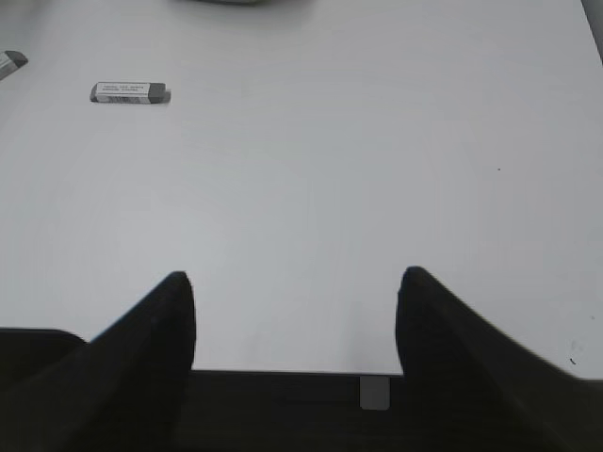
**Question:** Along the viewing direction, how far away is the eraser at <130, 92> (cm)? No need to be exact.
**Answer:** About 39 cm

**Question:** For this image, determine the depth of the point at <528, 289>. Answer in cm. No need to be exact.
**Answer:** About 33 cm

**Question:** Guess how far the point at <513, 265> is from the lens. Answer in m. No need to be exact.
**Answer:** About 0.33 m

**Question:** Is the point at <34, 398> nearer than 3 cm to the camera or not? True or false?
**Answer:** False

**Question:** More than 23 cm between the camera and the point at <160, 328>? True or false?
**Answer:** False

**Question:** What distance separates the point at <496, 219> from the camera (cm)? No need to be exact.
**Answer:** About 35 cm

